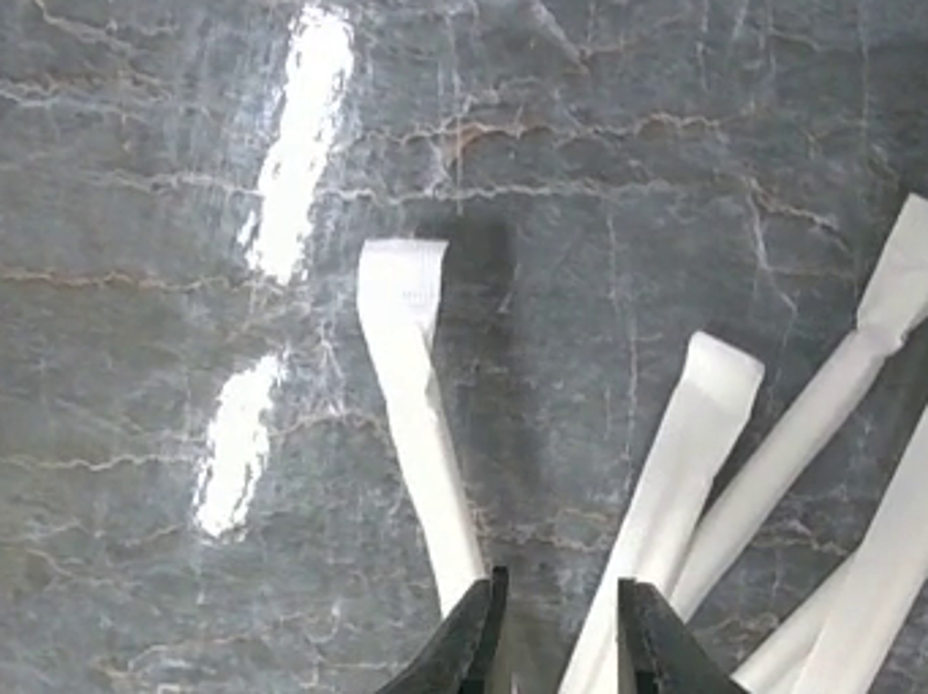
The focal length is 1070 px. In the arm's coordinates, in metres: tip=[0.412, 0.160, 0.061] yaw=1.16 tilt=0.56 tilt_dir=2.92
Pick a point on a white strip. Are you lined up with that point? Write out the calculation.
White strip: at (398, 270)
Where the gripper would land: (595, 492)
Offset right in the picture ≈ -0.033 m
Offset up in the picture ≈ 0.040 m
Picture right, in the arm's axes = (cos(yaw), sin(yaw)) = (cos(1.16), sin(1.16)) = (0.399, 0.917)
Picture up, in the arm's axes = (-sin(yaw), cos(yaw)) = (-0.917, 0.399)
Move = offset right * picture right + offset up * picture up = -0.033 * (0.399, 0.917) + 0.040 * (-0.917, 0.399) = (-0.050, -0.014) m
Goal = tip + move = (0.412, 0.160) + (-0.050, -0.014) = (0.362, 0.146) m
Distance to move = sqrt((-0.050)^2 + (-0.014)^2) = 0.052 m
Lined up (within 0.02 m)? 0.052 >= 0.02, so no
